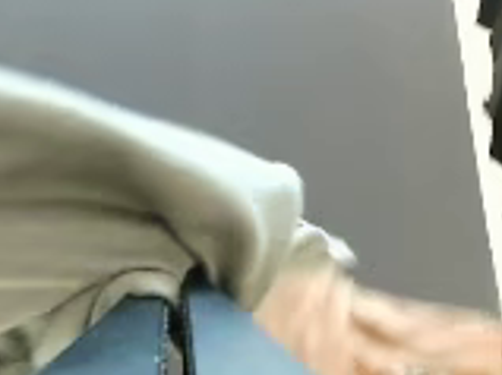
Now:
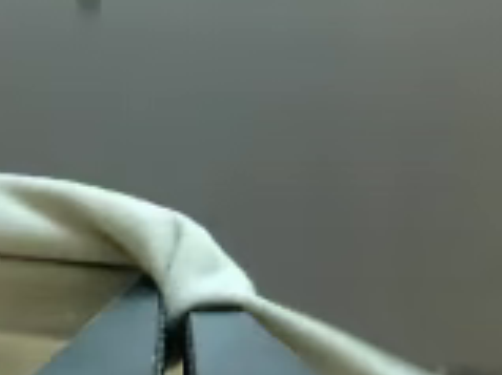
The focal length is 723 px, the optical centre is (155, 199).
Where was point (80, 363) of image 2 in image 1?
on the gripper
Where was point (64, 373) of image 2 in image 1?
on the gripper
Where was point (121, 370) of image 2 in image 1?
on the gripper
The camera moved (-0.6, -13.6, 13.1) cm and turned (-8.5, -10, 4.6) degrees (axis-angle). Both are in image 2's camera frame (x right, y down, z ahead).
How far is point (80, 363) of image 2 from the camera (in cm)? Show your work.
Same point in image 1: it moves with the camera, so can't triangulate
Depth by eye ≈ 11.5 cm
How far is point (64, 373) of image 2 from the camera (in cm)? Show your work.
Same point in image 1: it moves with the camera, so can't triangulate
Depth by eye ≈ 11.2 cm
